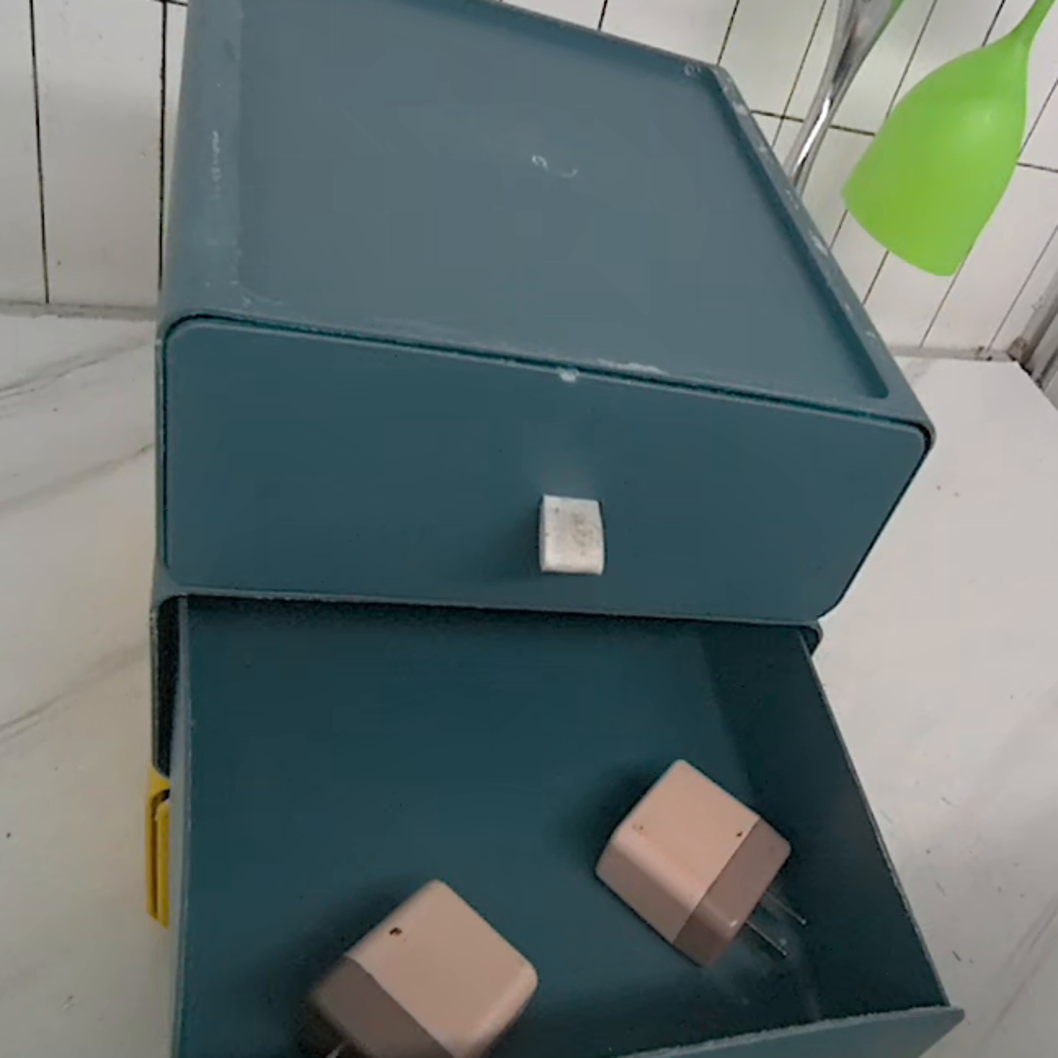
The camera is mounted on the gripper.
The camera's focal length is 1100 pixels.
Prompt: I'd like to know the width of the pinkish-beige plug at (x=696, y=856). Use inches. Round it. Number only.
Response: 2

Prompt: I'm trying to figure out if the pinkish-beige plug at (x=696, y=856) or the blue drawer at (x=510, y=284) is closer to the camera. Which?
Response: blue drawer

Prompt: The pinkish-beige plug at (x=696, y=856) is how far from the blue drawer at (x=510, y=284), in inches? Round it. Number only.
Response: 7

